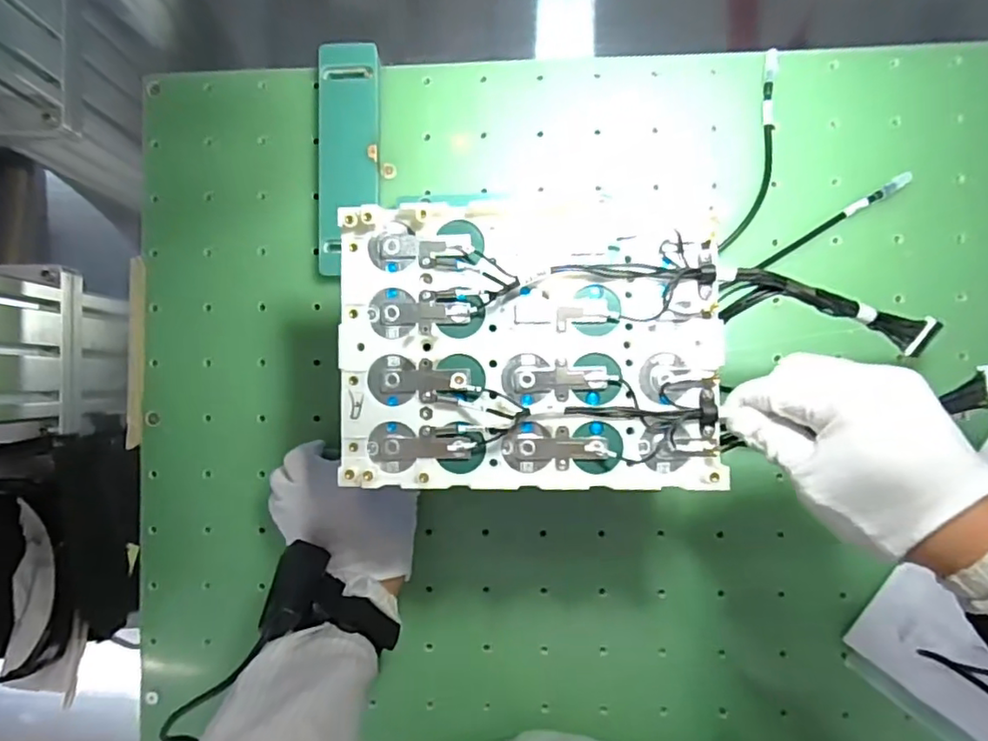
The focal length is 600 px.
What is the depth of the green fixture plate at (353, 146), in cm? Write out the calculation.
Opposite edges: (338, 43), (338, 276)
True span ≈ 20.1 cm
Span in pixels = 276 - 43 = 233 px
Depth = focal length · true span / span in pixels = 600 · 20.1 / 233 = 51.8 cm
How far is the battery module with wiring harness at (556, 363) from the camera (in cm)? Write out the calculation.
Opposite edges: (338, 343), (724, 343)
True span ≈ 24.0 cm
Span in pixels = 724 - 338 = 386 px
Depth = focal length · true span / span in pixels = 600 · 24.0 / 386 = 37.3 cm
